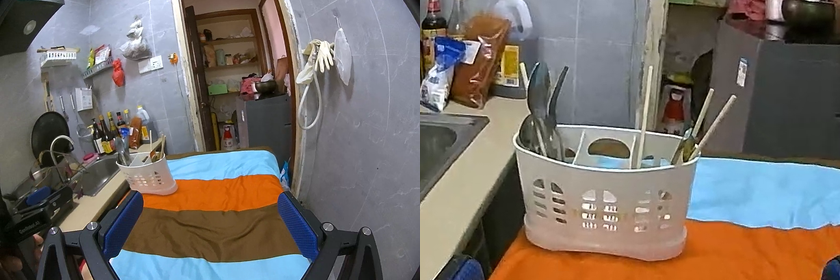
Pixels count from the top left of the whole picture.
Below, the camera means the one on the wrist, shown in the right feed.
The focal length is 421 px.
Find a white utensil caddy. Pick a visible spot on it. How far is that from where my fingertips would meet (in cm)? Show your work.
Where the fingertips would meet: at (647, 251), depth ≈ 13.1 cm
White utensil caddy: at (608, 190), depth ≈ 40.8 cm
Ahead = object depth − fingertip depth = 40.8 − 13.1 = 27.7 cm
Right of the fingertips ≈ -3.9 cm
Down from the fingertips ≈ 1.3 cm
Total distance = √(ahead² + right² + down²) = √(27.7² + (-3.9)² + 1.3²) = 28.0 cm
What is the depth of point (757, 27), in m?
1.63
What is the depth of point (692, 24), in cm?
220.8
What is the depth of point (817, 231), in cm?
54.0
